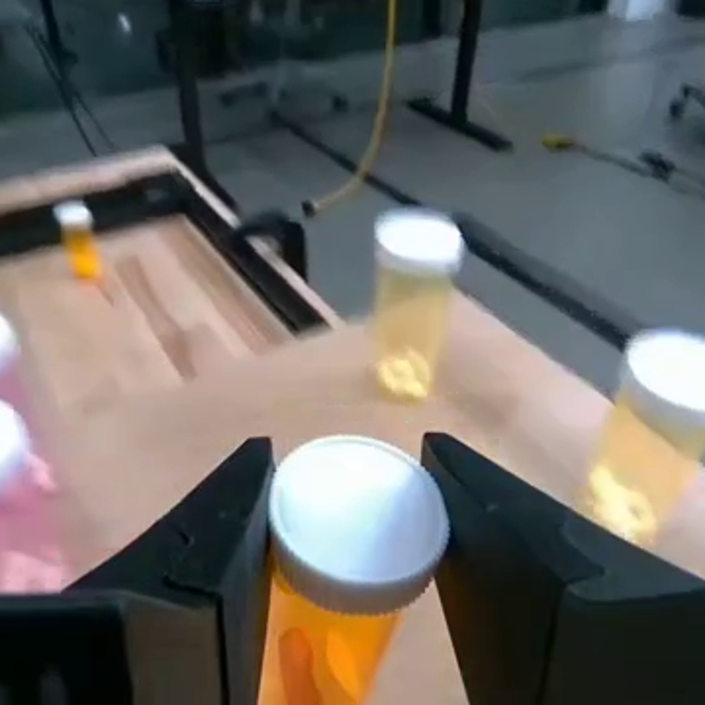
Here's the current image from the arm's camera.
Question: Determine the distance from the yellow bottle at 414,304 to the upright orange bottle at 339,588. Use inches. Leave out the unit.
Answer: 5.4

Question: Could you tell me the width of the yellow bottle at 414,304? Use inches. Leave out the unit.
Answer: 1.0

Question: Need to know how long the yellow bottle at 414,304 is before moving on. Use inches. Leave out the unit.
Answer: 2.7

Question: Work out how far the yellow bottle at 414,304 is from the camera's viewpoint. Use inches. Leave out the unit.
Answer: 8.2

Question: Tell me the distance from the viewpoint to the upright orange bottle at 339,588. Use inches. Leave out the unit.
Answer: 3.3

